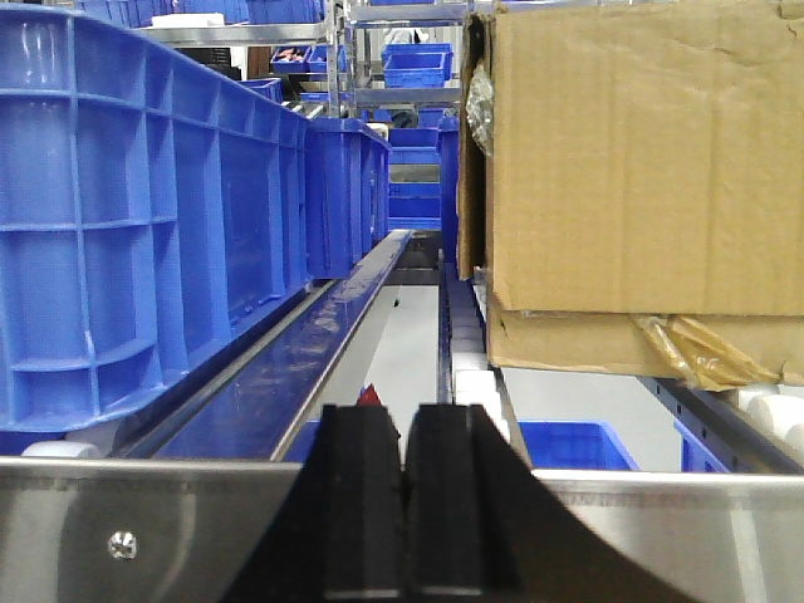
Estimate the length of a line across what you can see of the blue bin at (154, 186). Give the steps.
Physical size ≈ 16.1 cm
Endpoints: (154, 43), (154, 398)
Size in pixels = 398 − 43 = 355 px
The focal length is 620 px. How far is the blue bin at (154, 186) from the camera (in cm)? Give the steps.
Depth = focal length × physical size ÷ size in pixels = 620 × 16.1 ÷ 355 = 28.1 cm
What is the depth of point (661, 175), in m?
0.320
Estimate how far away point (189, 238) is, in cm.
33.4
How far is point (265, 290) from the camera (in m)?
0.487
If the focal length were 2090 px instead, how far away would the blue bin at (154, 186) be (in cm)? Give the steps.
Depth = focal length × physical size ÷ size in pixels = 2090 × 16.1 ÷ 355 = 94.8 cm
